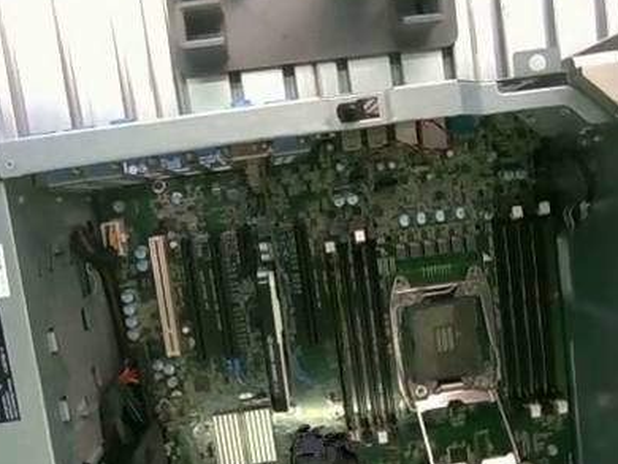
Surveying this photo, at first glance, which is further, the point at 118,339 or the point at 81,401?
the point at 118,339

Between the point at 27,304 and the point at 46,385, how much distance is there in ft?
0.143

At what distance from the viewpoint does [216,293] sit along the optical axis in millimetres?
448

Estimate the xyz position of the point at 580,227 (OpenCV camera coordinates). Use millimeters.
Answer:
(186, -3, 431)

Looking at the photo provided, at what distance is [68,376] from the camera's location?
0.343 metres

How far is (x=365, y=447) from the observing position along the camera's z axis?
0.460 meters

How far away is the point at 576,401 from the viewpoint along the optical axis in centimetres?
46.3

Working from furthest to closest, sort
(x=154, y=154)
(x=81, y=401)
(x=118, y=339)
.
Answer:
1. (x=118, y=339)
2. (x=81, y=401)
3. (x=154, y=154)

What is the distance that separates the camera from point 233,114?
295 millimetres

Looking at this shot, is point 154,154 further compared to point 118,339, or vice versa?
point 118,339

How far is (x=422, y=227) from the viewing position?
0.455 m

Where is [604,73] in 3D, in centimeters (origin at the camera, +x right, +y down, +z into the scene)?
(14.4, -7.7, 31.0)

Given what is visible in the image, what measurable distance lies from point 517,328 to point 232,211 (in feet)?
0.745

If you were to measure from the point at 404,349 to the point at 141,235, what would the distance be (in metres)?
0.208

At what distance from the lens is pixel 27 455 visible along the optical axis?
0.991 ft

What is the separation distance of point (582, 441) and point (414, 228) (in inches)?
8.04

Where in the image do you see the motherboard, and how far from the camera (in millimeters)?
(344,334), 454 millimeters

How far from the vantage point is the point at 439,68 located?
1.550 ft
